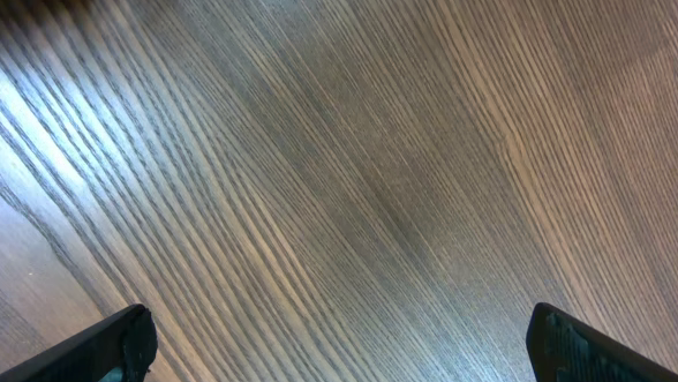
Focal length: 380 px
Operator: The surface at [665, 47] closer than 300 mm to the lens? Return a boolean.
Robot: True
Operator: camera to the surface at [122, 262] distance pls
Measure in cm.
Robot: 20.4 cm.
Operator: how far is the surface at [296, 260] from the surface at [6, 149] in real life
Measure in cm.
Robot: 15.8 cm.
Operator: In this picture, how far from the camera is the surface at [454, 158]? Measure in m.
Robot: 0.198 m.
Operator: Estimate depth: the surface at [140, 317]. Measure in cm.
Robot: 8.9 cm.
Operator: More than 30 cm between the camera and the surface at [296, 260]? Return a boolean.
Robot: False
